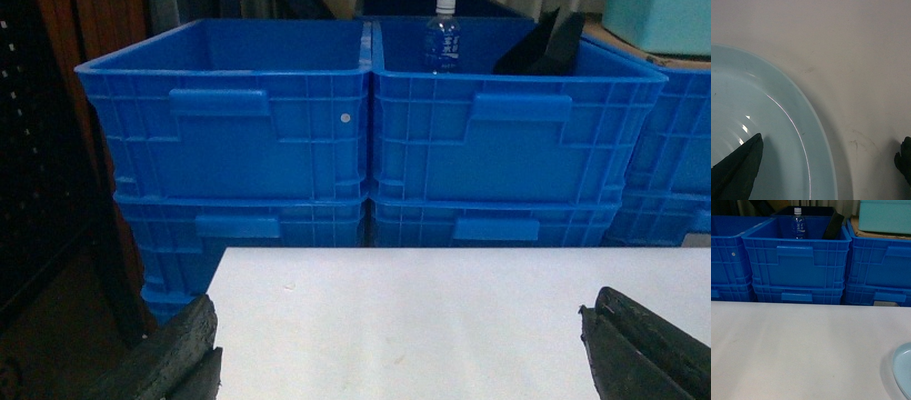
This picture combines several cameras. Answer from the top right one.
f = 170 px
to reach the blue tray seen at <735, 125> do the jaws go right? no
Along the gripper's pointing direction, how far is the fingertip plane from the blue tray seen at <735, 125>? Close to 8mm.
